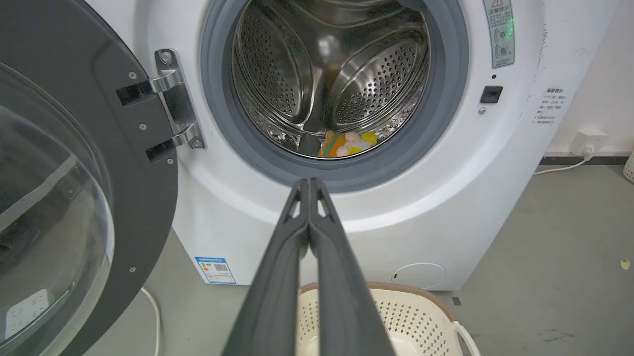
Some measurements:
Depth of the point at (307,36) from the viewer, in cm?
Depth: 60.6 cm.
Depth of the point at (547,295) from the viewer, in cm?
Depth: 55.4 cm.
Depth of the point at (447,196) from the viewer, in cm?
Depth: 38.4 cm.
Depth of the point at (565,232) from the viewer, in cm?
Depth: 68.9 cm.
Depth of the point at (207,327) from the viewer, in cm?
Depth: 54.7 cm.
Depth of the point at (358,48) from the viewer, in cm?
Depth: 62.6 cm.
